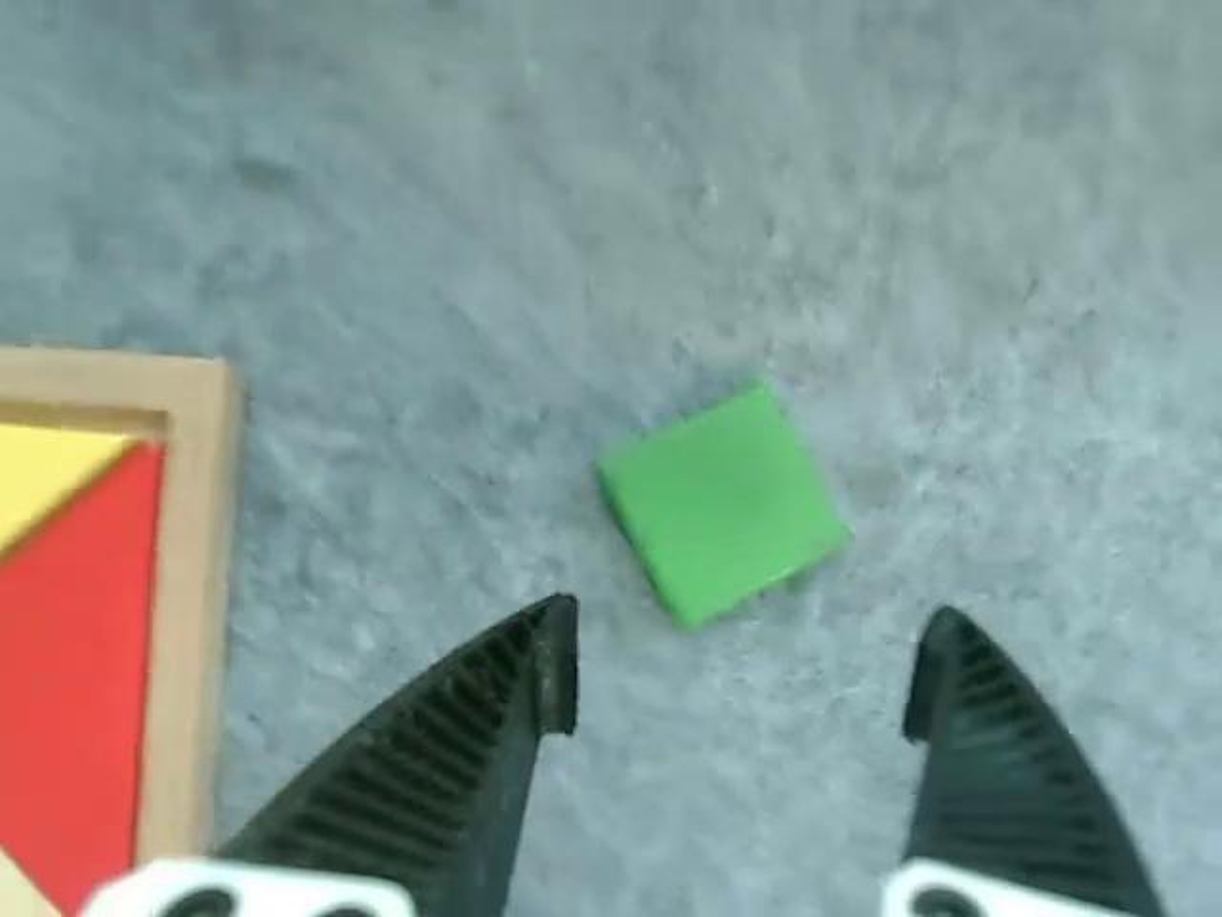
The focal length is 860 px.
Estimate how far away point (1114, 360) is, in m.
0.172
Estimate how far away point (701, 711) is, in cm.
16.6
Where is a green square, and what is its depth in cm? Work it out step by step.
Position in the image: (718, 497)
Opposite edges: (637, 549), (809, 457)
Apparent span = √((809 − 637)² + (549 − 457)²) = 195 px
Actual span ≈ 3.6 cm
Distance = focal length × actual span ÷ apparent span = 860 × 3.6 ÷ 195 = 15.9 cm
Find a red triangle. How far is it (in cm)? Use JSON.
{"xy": [79, 581], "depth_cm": 15.5}
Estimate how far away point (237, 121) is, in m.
0.167
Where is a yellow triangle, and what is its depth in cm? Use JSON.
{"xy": [48, 463], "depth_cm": 15.5}
